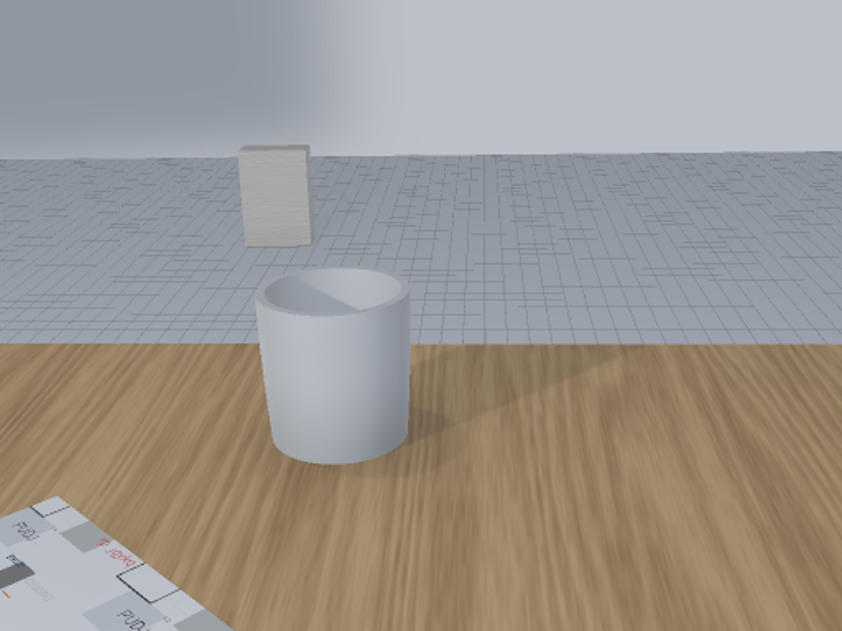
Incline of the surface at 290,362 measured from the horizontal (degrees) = 88
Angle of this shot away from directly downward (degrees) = 70
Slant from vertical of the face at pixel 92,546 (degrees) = 90
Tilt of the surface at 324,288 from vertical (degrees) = 1
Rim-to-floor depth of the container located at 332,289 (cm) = 6.4
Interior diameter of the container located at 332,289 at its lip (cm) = 5.8
